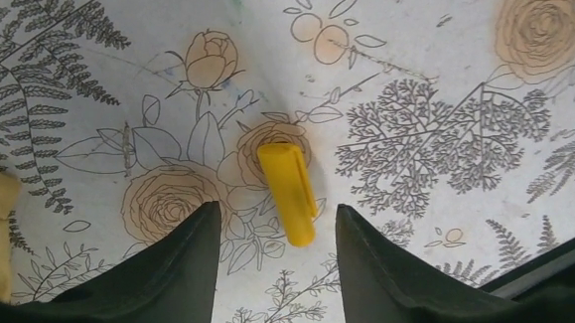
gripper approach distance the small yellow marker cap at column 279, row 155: 1.1 centimetres
